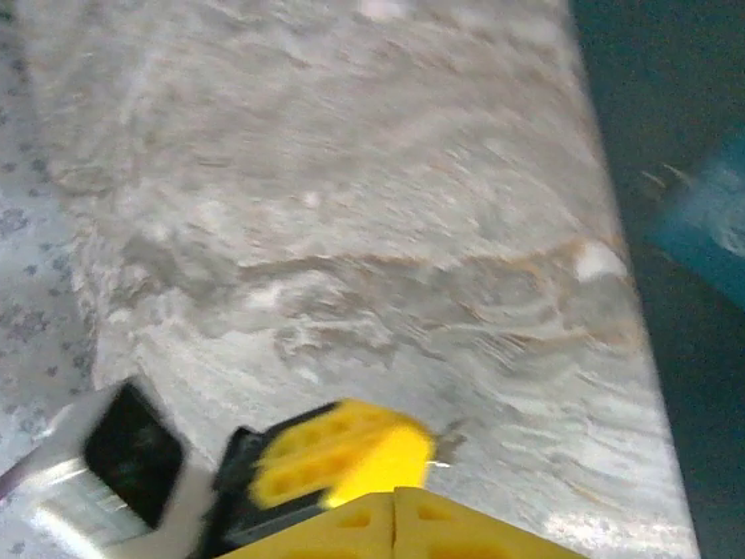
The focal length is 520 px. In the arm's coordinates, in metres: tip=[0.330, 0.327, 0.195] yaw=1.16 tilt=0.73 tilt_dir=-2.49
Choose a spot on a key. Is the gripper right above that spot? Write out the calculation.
Key: pixel (741, 226)
Spot straight below the gripper: (634, 360)
Gap right in the image ≈ 0.048 m
Gap up in the image ≈ 0.050 m
Image right, in the arm's axes = (cos(yaw), sin(yaw)) = (cos(1.16), sin(1.16)) = (0.399, 0.917)
Image up, in the arm's axes = (-sin(yaw), cos(yaw)) = (-0.917, 0.399)
Move = gap right · image right + gap up · image up = 0.048 · (0.399, 0.917) + 0.050 · (-0.917, 0.399) = (-0.027, 0.064) m
Goal = tip + move = (0.330, 0.327) + (-0.027, 0.064) = (0.303, 0.391) m
Distance to move = √((-0.027)² + 0.064²) = 0.069 m
Lined up (within 0.02 m)? 0.069 ≥ 0.02, so no
